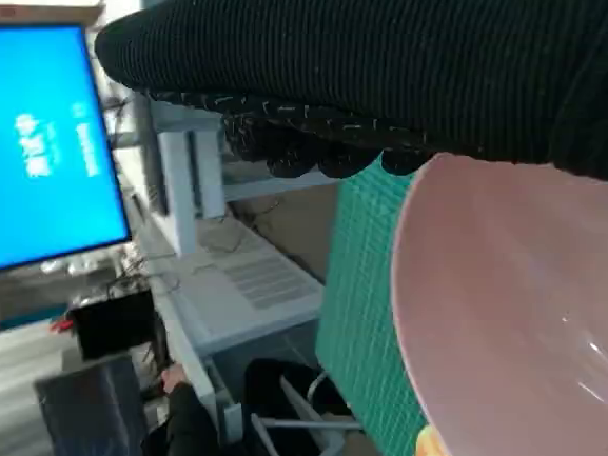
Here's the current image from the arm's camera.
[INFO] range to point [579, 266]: 15.9 cm
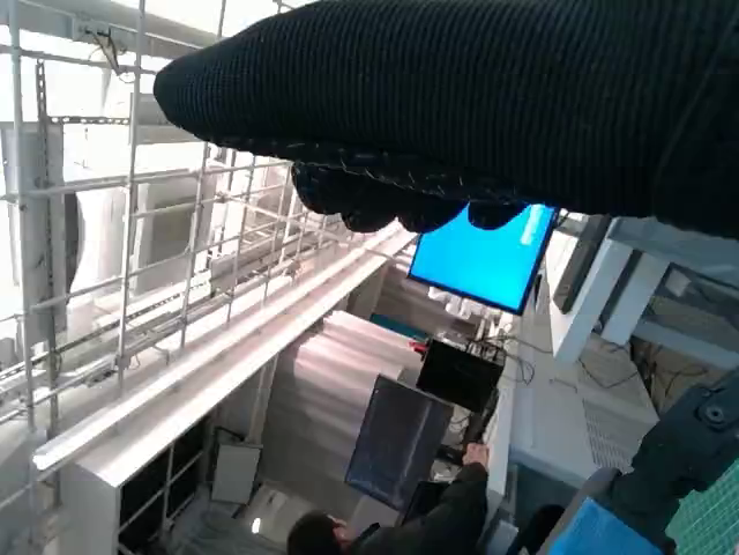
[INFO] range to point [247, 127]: 7.5 cm
